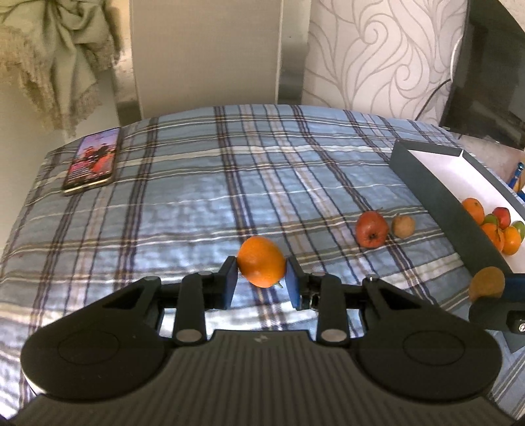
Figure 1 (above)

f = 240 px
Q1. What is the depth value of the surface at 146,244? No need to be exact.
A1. 19 cm.

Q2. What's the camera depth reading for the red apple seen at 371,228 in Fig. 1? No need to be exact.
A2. 19 cm or so.

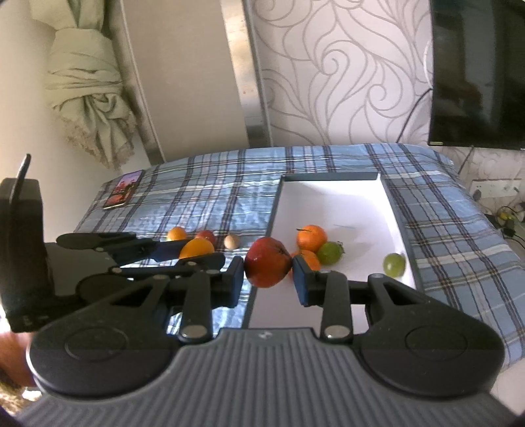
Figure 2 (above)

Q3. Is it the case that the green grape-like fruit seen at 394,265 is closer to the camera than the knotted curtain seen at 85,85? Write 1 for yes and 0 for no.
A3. 1

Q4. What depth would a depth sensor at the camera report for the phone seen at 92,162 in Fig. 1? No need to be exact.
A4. Roughly 27 cm from the viewpoint.

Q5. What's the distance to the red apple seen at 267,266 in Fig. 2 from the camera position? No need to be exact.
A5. The red apple seen at 267,266 in Fig. 2 sits about 13 cm away.

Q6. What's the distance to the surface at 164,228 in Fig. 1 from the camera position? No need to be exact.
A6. Approximately 21 cm.

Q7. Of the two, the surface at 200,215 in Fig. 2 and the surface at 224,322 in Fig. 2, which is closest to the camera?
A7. Going with the surface at 224,322 in Fig. 2.

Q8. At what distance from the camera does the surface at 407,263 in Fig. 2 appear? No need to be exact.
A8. Close to 24 cm.

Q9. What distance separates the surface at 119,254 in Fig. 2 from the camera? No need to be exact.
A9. Somewhere near 18 cm.

